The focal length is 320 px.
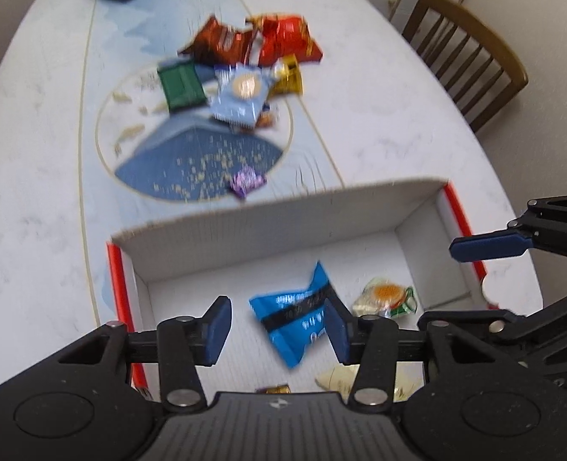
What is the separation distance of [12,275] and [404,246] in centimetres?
43.7

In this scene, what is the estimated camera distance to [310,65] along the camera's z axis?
0.449 metres

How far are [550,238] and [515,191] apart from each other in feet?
3.548

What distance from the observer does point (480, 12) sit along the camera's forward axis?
2.688 feet

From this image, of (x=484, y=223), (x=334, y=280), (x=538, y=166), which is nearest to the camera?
(x=334, y=280)

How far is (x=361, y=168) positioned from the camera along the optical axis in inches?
15.19

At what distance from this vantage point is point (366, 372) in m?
0.072

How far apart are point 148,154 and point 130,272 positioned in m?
0.186

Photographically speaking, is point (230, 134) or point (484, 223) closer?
point (230, 134)

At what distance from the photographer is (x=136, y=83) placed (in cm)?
37.2

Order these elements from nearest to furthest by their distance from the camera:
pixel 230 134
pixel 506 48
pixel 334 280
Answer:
pixel 334 280, pixel 230 134, pixel 506 48

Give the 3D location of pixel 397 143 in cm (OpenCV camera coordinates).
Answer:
(16.0, -12.2, 41.8)

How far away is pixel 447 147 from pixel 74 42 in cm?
64.4

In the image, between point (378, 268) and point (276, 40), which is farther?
point (276, 40)

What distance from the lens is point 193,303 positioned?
28.2 centimetres

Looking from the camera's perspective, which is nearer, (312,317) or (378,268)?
(312,317)

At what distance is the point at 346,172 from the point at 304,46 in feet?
0.695

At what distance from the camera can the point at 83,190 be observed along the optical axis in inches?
11.85

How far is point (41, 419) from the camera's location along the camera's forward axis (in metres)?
0.043

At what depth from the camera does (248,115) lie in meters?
0.358

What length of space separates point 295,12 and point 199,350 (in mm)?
620

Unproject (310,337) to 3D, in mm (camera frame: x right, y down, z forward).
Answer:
(23, 91, 260)

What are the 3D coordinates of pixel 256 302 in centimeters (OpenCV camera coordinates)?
(-2.3, 6.1, 26.7)
